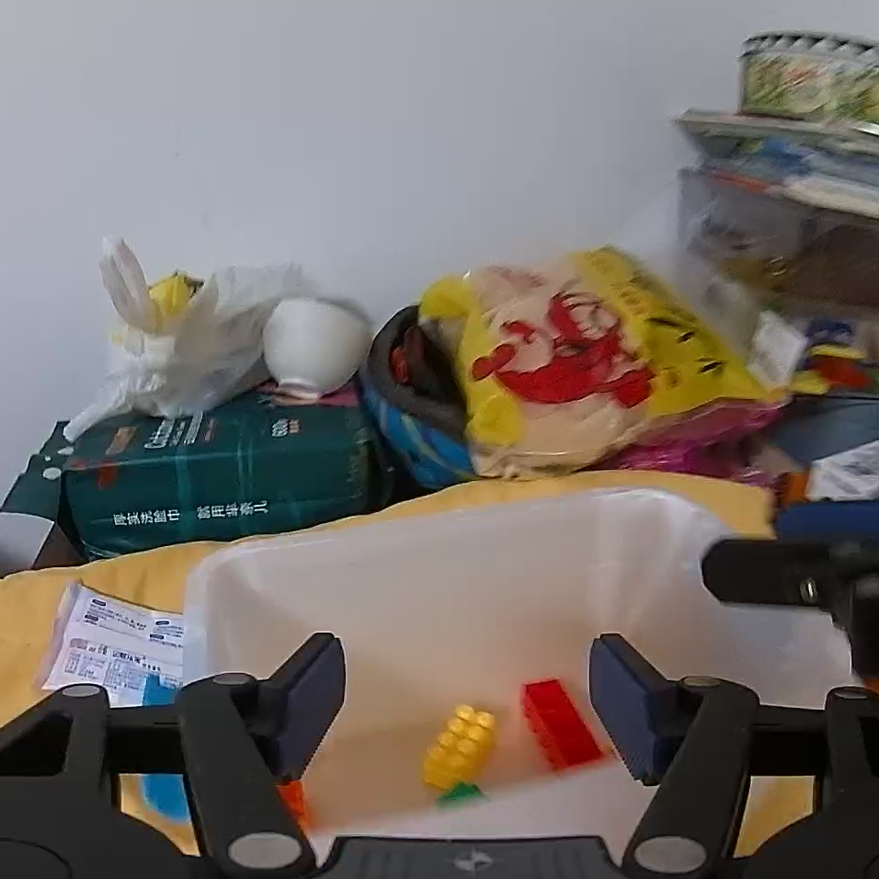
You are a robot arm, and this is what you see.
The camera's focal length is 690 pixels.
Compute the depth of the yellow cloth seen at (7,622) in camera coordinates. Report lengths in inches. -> 15.7 inches.
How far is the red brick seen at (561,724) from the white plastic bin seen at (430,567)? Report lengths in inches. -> 4.9 inches.
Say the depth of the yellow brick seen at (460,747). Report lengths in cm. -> 36.4 centimetres.
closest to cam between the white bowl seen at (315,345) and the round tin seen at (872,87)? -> The round tin.
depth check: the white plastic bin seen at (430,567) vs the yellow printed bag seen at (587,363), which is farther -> The yellow printed bag.
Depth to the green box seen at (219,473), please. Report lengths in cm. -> 52.4 centimetres.
